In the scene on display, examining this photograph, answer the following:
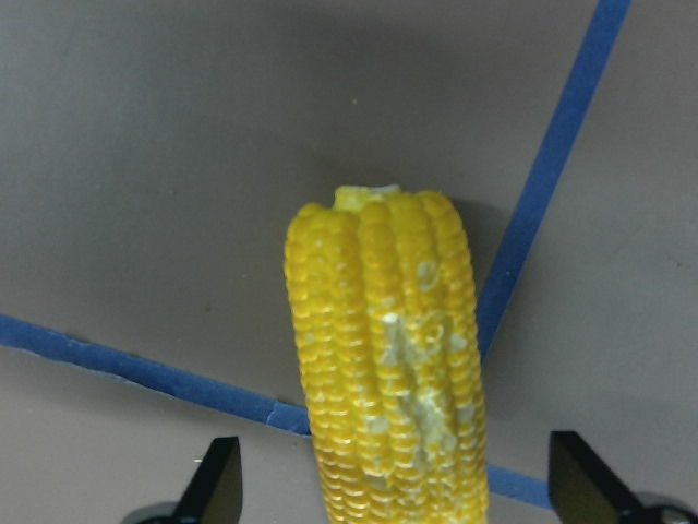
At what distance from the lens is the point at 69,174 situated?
159 mm

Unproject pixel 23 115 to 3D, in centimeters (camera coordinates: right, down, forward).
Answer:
(-10.2, -4.6, 15.6)

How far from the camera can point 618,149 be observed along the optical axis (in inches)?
6.47

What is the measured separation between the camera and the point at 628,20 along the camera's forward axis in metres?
0.157

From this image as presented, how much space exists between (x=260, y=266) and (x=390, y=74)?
0.074 meters

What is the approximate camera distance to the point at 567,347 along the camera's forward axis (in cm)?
17.6

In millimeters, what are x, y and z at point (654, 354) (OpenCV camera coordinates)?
(107, 32, 178)

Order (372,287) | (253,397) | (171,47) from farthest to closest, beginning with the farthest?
(253,397), (171,47), (372,287)

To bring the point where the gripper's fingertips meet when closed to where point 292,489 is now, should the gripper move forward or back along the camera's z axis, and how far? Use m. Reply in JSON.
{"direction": "forward", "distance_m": 0.021}

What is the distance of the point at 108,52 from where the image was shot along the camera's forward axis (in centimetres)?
15.4

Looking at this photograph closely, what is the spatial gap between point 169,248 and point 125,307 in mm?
25

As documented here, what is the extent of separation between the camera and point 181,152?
160 mm

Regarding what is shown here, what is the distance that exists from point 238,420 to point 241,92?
110 mm

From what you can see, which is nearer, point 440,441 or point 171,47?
point 440,441

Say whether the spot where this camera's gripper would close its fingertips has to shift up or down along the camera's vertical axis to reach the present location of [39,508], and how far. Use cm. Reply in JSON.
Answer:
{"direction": "down", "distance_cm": 2.9}

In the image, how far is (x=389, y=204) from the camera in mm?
127

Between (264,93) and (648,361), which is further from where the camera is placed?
(648,361)

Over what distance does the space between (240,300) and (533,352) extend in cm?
10.2

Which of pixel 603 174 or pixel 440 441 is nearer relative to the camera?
pixel 440 441

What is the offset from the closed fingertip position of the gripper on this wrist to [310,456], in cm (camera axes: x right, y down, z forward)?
(-2.7, 1.1, 1.9)

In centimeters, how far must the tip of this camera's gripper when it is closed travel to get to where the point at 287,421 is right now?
3.9

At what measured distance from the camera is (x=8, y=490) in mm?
177

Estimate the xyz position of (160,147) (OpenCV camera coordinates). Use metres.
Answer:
(-0.060, -0.037, 0.159)

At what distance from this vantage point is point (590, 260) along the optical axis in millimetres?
171

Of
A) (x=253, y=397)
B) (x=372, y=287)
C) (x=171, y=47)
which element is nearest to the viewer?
(x=372, y=287)

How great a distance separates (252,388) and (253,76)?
102mm
